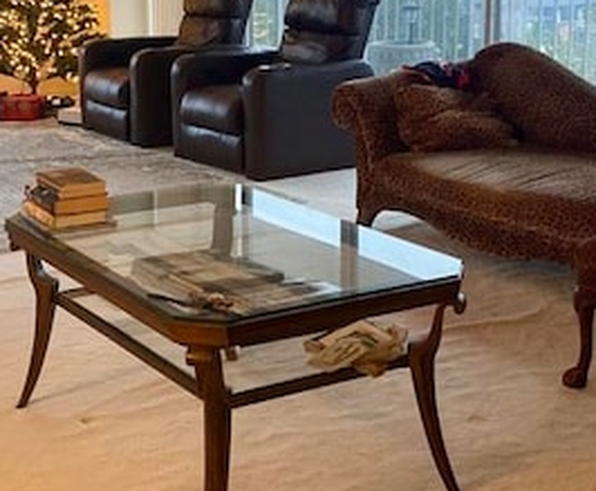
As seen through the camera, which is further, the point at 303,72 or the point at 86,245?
the point at 303,72

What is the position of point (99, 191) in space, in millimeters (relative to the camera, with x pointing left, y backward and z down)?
(551, -3296, -150)

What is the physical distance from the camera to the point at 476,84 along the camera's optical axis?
5007 mm

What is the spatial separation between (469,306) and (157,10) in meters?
5.31

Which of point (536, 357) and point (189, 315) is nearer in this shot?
point (189, 315)

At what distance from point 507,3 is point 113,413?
3.59 m

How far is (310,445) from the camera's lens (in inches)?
122

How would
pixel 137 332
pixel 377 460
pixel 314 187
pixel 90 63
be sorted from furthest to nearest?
pixel 90 63 > pixel 314 187 > pixel 137 332 > pixel 377 460

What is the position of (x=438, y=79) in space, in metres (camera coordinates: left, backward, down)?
(-0.58, -4.93, -0.69)

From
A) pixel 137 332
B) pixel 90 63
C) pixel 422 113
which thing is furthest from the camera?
pixel 90 63

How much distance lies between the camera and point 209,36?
7.27 meters

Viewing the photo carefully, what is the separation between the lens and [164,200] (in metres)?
3.67

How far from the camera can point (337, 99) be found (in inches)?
191

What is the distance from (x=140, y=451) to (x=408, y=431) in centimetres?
70

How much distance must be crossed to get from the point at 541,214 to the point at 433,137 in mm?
825

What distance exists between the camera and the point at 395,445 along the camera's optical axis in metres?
3.10

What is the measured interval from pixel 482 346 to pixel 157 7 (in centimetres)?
568

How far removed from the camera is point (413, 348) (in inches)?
110

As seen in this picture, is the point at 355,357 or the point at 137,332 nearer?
the point at 355,357

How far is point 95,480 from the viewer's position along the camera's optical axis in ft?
9.51

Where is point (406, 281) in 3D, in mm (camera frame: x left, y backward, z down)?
(-250, -2767, 81)

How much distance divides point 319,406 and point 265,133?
9.40ft

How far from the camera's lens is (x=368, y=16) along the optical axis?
6.27 meters
